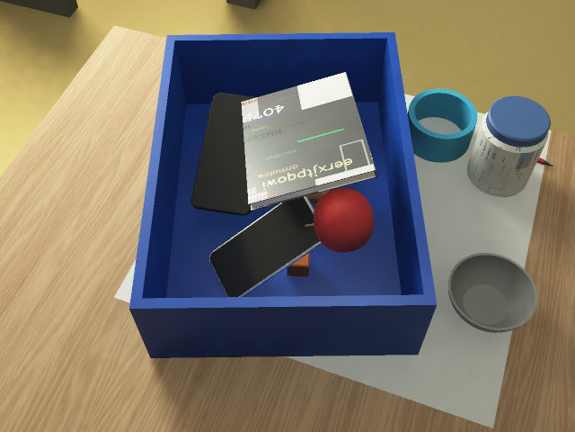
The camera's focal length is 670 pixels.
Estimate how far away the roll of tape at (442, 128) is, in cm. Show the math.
Physical span ≈ 10.2 cm
Opposite edges: (442, 89), (442, 162)
Apparent span = 162 − 89 = 73 px
Distance = focal length × physical span ÷ apparent span = 670 × 10.2 ÷ 73 = 93.6 cm
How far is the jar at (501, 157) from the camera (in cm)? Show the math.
Physical span ≈ 12.9 cm
Opposite edges: (486, 193), (528, 99)
Apparent span = √((528 − 486)² + (193 − 99)²) = 103 px
Distance = focal length × physical span ÷ apparent span = 670 × 12.9 ÷ 103 = 83.9 cm
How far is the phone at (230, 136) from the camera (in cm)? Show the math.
Physical span ≈ 15.8 cm
Opposite edges: (220, 211), (237, 94)
Apparent span = √((237 − 220)² + (211 − 94)²) = 118 px
Distance = focal length × physical span ÷ apparent span = 670 × 15.8 ÷ 118 = 89.7 cm
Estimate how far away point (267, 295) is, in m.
0.796
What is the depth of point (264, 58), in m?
0.907
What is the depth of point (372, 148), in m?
0.926
